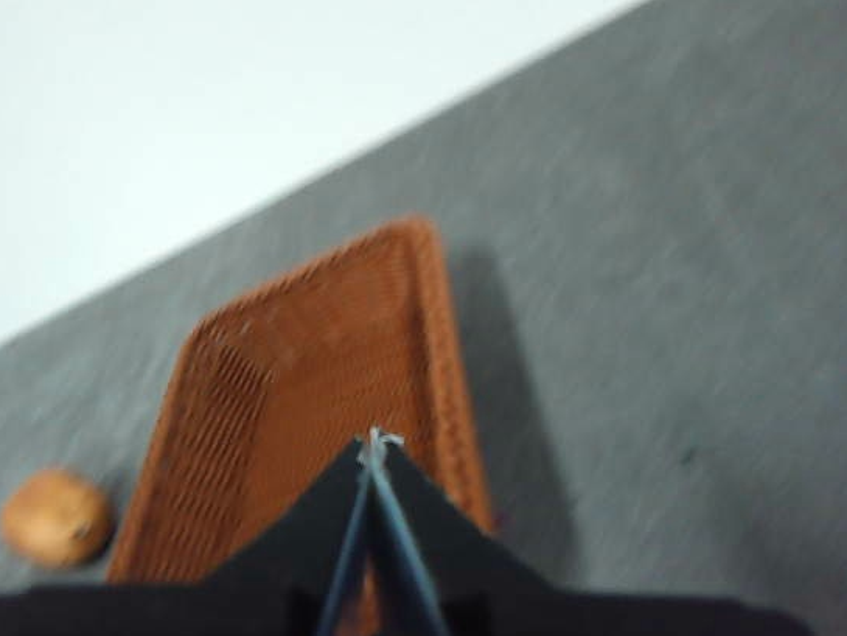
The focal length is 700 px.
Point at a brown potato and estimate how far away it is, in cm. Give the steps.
Location: (58, 523)
Opposite edges: (11, 496), (105, 543)
Size in pixels = sqrt((105 - 11)**2 + (543 - 496)**2) = 105 px
Physical size ~ 6.8 cm
Depth = focal length * physical size / size in pixels = 700 * 6.8 / 105 = 45.3 cm
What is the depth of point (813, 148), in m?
0.394
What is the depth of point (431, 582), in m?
0.081
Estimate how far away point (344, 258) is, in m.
0.455
